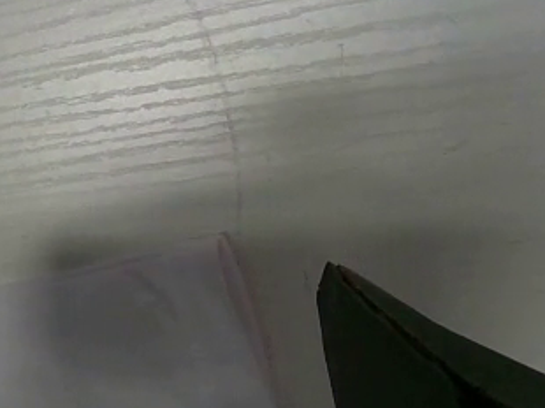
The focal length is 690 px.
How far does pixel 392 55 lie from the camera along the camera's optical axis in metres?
0.174

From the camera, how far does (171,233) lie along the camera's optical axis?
7.10 inches

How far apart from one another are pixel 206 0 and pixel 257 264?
0.225 ft

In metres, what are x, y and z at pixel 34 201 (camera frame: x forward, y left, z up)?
(0.179, 0.064, 0.001)

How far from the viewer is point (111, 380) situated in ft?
0.609

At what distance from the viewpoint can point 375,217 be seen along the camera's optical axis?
7.08 inches

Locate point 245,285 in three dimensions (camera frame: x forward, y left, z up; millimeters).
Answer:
(182, 8, -21)

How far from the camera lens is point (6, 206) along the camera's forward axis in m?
0.179

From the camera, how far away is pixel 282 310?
183 mm

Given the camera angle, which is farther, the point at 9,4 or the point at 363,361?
the point at 9,4

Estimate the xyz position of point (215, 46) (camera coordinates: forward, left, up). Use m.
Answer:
(0.174, 0.015, 0.040)

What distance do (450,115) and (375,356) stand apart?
0.263ft

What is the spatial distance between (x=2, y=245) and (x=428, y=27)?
0.123m

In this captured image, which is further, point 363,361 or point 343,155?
point 343,155

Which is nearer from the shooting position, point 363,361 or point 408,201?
point 363,361

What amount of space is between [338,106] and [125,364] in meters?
0.089

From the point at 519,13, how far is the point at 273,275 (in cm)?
8.6

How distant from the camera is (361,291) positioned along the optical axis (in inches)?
5.14

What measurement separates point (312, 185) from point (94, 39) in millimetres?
67

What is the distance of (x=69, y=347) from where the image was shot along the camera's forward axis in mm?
185

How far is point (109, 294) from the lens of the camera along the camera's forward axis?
183mm
